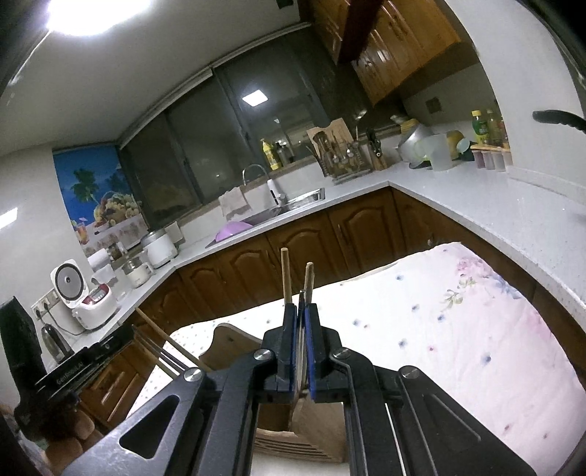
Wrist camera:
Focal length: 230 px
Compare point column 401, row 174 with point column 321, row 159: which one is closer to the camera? Point column 401, row 174
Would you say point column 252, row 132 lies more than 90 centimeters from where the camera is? Yes
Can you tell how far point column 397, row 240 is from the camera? Approximately 115.3 centimeters
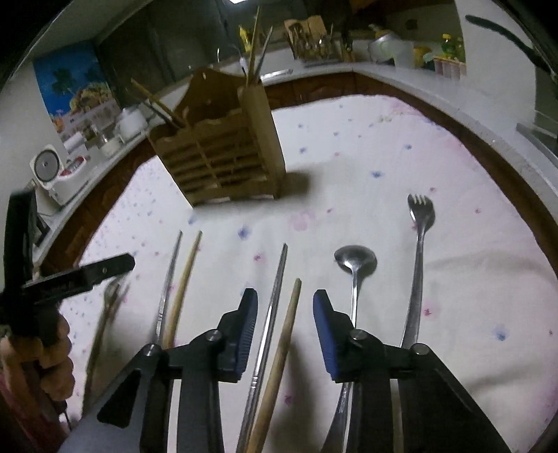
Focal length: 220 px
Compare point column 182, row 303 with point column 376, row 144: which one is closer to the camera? Point column 182, row 303
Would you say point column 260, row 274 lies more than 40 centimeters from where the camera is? No
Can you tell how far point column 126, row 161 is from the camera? Approximately 103.8 centimeters
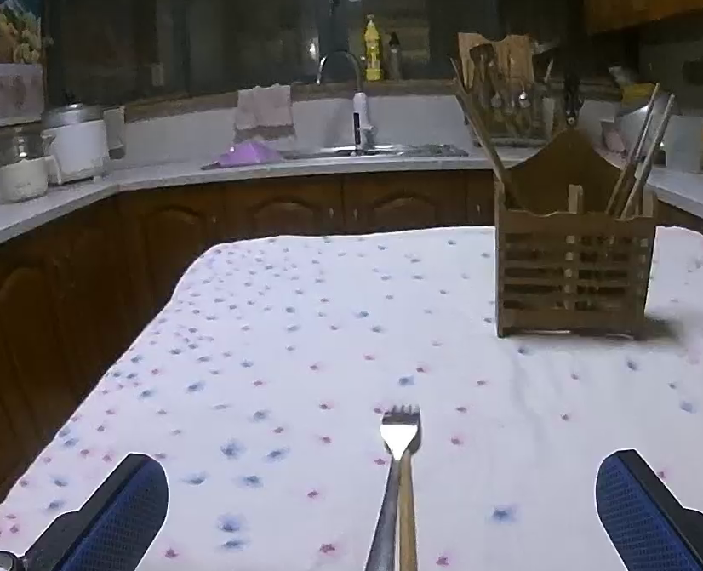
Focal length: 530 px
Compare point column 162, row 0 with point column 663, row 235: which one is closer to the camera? Point column 663, row 235
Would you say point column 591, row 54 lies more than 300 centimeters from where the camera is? No
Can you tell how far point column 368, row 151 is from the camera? Approximately 183.0 centimeters
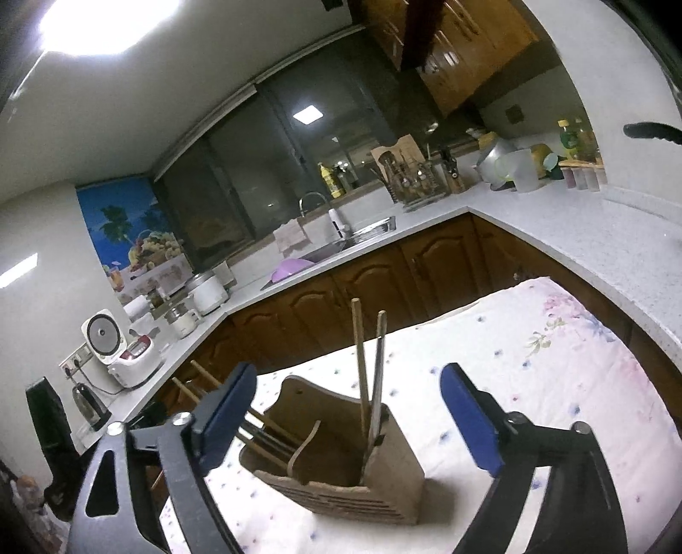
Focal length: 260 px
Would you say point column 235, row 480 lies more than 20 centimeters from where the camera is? Yes
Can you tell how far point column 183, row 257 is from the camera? Approximately 205.7 centimeters
